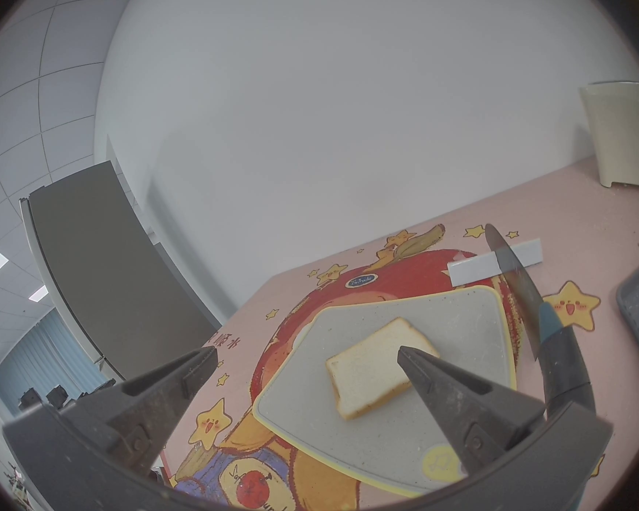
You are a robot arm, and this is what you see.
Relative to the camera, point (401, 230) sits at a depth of 17 inches.
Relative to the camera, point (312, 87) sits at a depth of 14 inches.
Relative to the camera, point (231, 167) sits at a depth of 22 inches.
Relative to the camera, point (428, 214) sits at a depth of 16 inches.
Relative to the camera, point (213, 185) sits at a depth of 25 inches.
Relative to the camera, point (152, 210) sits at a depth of 37 inches.
